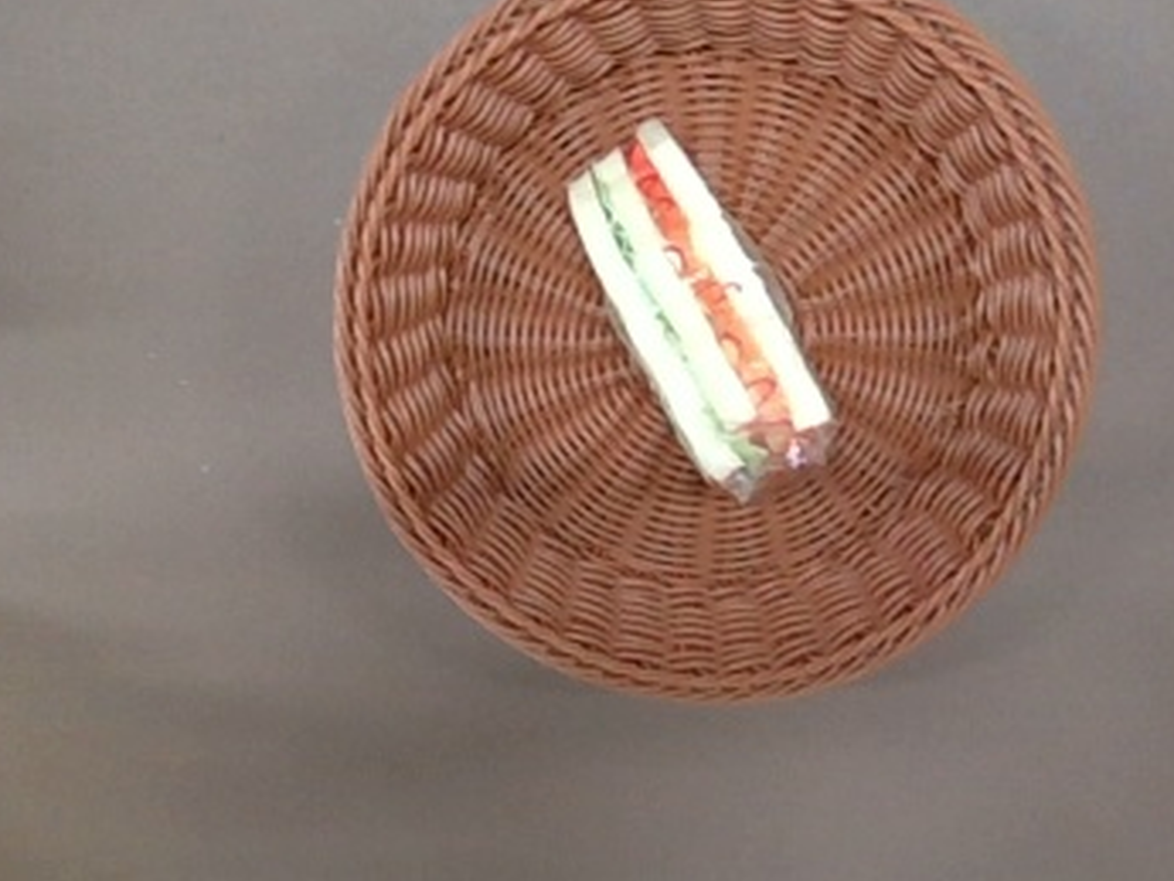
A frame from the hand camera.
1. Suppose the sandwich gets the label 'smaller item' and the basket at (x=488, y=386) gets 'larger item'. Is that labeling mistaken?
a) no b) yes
a
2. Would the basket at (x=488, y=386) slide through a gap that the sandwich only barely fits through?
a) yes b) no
b
